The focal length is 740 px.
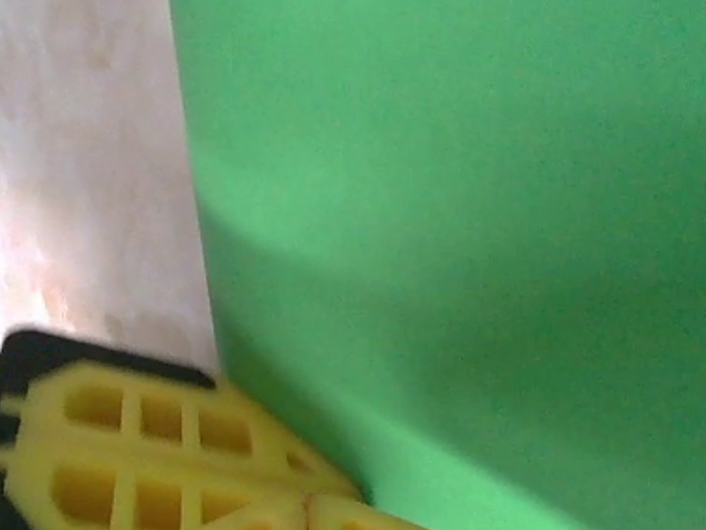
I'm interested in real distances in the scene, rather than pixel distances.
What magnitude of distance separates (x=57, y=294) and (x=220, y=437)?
10.2 cm

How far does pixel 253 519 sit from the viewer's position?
82 millimetres

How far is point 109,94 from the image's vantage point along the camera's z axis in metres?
0.181

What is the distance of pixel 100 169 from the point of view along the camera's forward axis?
188mm

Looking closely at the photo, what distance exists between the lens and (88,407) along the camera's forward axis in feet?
0.411

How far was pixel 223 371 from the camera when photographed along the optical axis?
14.5 centimetres

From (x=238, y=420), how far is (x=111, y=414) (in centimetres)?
2.3

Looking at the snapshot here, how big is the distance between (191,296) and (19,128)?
9.5 cm

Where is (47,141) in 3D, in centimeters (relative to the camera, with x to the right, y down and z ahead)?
(-8.8, -3.6, 20.5)

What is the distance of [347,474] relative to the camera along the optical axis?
13.5 centimetres

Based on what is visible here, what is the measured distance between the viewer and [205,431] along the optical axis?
0.134 metres

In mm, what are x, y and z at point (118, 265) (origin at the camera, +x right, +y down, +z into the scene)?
(-61, 0, 187)

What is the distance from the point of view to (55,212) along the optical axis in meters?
0.208

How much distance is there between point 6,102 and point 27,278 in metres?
0.055

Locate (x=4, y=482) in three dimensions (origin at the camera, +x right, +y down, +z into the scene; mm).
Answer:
(-51, 32, 104)

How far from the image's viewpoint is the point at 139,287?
0.599 ft

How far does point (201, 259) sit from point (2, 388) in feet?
0.187
